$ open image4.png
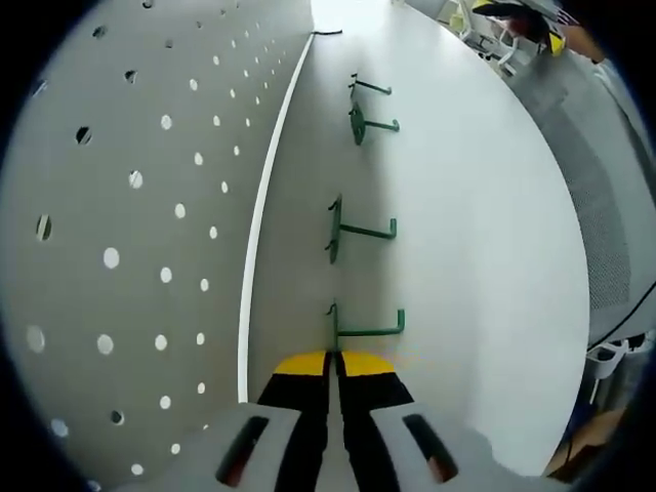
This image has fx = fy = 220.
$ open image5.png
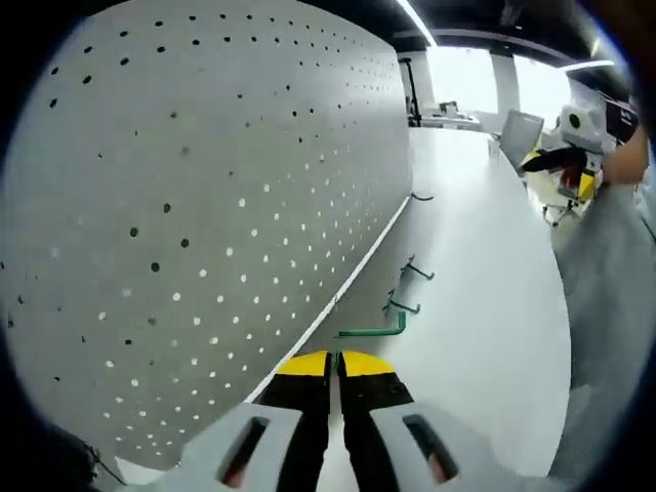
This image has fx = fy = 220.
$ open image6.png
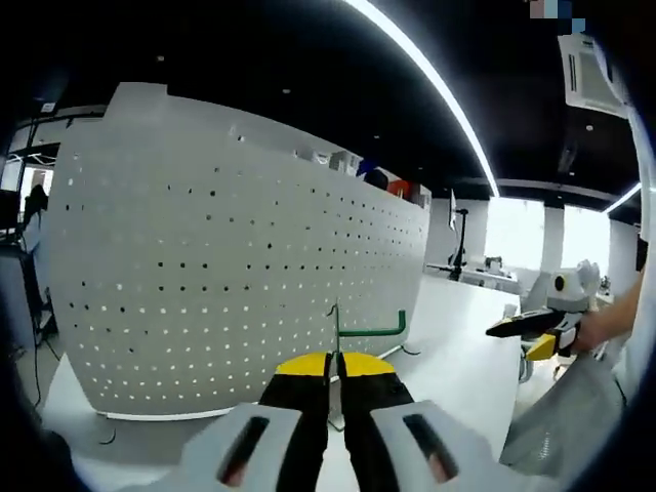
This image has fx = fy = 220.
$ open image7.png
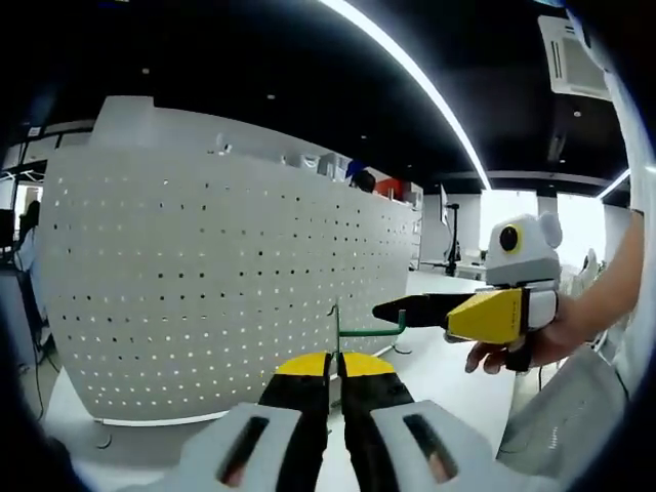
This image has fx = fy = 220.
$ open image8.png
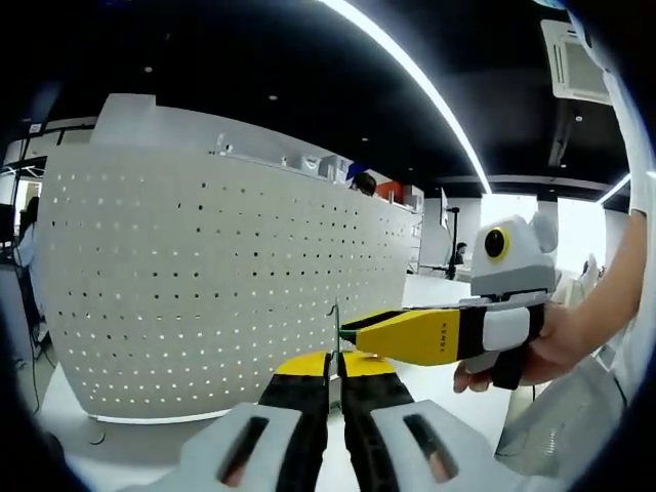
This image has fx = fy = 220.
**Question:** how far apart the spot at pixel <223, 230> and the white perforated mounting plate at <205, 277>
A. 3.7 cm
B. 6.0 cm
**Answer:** B.

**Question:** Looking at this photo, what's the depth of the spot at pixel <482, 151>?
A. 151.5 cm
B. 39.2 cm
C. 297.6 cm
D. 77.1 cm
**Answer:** C.

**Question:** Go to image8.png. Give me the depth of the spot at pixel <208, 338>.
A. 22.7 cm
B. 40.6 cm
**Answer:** A.

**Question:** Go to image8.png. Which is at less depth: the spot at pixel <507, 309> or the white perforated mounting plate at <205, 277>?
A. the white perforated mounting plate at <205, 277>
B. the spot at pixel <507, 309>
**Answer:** B.

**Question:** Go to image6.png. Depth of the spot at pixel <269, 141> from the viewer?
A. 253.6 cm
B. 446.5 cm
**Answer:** A.

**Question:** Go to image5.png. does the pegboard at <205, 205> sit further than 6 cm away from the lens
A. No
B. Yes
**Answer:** B.

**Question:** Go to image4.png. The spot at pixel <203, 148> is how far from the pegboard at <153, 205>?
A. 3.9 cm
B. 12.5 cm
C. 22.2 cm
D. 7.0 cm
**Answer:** A.

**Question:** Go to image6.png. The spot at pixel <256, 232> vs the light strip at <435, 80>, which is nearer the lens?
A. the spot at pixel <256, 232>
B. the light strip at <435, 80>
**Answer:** A.

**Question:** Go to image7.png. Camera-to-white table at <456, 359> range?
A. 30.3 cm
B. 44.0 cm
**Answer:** B.

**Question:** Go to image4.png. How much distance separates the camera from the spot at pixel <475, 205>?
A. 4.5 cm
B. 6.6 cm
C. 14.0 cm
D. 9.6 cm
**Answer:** C.

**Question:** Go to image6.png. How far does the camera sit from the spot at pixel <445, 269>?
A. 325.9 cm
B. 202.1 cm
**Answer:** B.

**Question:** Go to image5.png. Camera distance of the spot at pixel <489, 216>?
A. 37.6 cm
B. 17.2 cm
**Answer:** A.

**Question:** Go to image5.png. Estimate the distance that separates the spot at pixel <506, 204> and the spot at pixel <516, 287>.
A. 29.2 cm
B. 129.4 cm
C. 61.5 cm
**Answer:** A.

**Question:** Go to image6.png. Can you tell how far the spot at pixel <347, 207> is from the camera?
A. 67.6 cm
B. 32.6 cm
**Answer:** B.

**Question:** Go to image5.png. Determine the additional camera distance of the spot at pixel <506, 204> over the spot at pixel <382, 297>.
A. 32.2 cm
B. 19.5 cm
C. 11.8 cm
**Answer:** C.

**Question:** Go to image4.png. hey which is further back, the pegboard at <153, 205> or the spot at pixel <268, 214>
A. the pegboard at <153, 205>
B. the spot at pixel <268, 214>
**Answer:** B.

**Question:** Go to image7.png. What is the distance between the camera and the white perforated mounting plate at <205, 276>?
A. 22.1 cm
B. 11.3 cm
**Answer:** A.

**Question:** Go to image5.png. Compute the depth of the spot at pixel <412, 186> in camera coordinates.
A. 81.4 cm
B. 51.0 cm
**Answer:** B.

